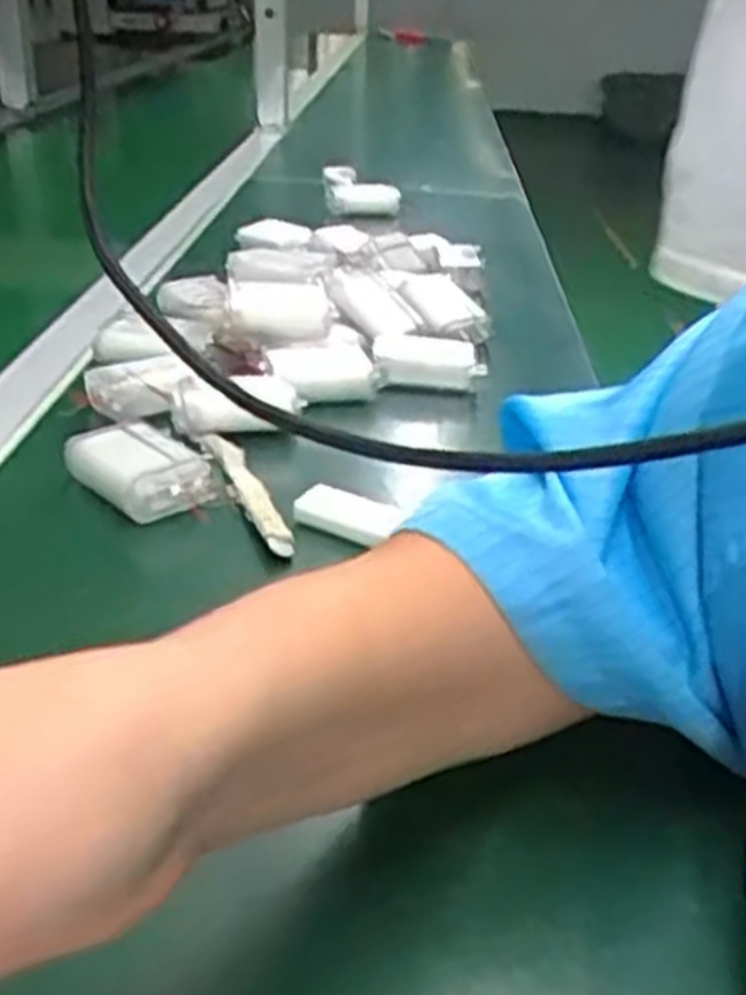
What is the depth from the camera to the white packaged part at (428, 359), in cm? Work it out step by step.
Opposite edges: (372, 357), (486, 369)
Real size across the view: about 6.8 cm
Apparent size = sqrt((486 - 372)^2 + (369 - 357)^2) = 115 px
Focal length: about 1060 px
Distance = focal length * real size / apparent size = 1060 * 6.8 / 115 = 62.7 cm
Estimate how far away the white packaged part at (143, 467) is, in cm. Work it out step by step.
Opposite edges: (64, 447), (223, 495)
Real size across the view: about 7.4 cm
Apparent size = sqrt((223 - 64)^2 + (495 - 447)^2) = 166 px
Distance = focal length * real size / apparent size = 1060 * 7.4 / 166 = 47.3 cm
